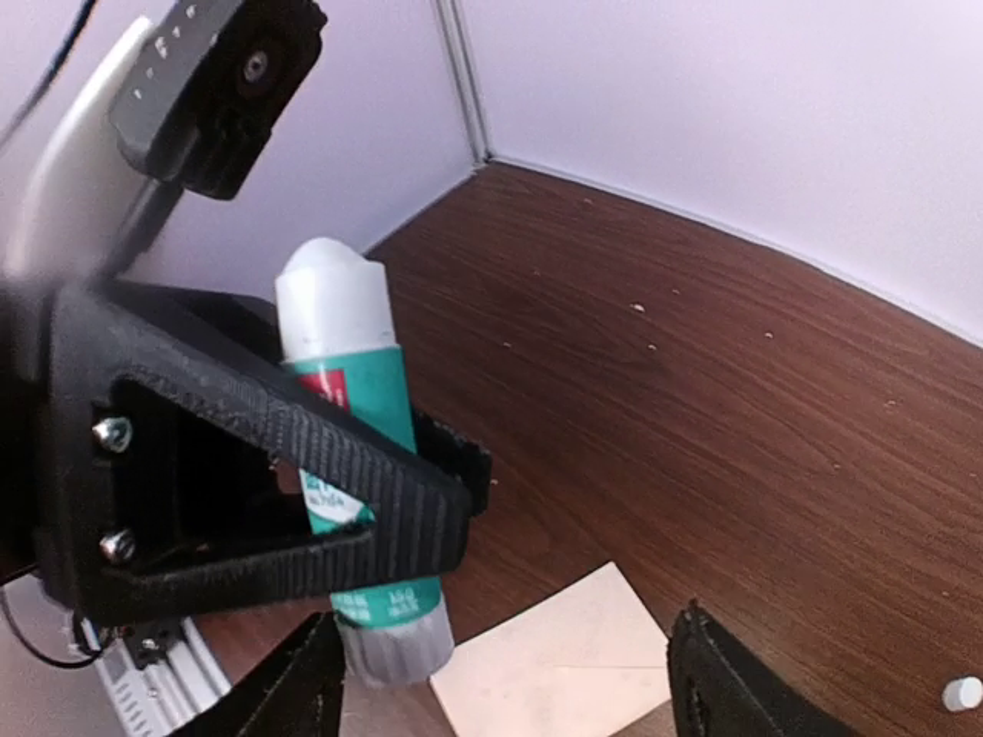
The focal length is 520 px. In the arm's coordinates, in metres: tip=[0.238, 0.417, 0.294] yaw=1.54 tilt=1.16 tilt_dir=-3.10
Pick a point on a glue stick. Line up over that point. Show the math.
Glue stick: pixel (343, 352)
Where the gripper would land: (579, 717)
Error right in the image ≈ -0.018 m
Error up in the image ≈ 0.035 m
Image right, in the arm's axes = (cos(yaw), sin(yaw)) = (cos(1.54), sin(1.54)) = (0.031, 1.000)
Image up, in the arm's axes = (-sin(yaw), cos(yaw)) = (-1.000, 0.031)
Move = error right * image right + error up * image up = -0.018 * (0.031, 1.000) + 0.035 * (-1.000, 0.031) = (-0.036, -0.017) m
New position = tip + move = (0.238, 0.417) + (-0.036, -0.017) = (0.202, 0.400) m
Length of the move = sqrt((-0.036)^2 + (-0.017)^2) = 0.040 m
Already lined up (within 0.02 m)? 0.040 >= 0.02, so no
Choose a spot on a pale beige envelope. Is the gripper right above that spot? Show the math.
Pale beige envelope: pixel (575, 667)
Where the gripper would land: (579, 717)
Error right in the image ≈ 0.000 m
Error up in the image ≈ 0.037 m
Image right, in the arm's axes = (cos(yaw), sin(yaw)) = (cos(1.54), sin(1.54)) = (0.031, 1.000)
Image up, in the arm's axes = (-sin(yaw), cos(yaw)) = (-1.000, 0.031)
Move = error right * image right + error up * image up = 0.000 * (0.031, 1.000) + 0.037 * (-1.000, 0.031) = (-0.037, 0.001) m
New position = tip + move = (0.238, 0.417) + (-0.037, 0.001) = (0.201, 0.418) m
Length of the move = sqrt((-0.037)^2 + 0.001^2) = 0.037 m
Lined up (within 0.02 m)? 0.037 >= 0.02, so no
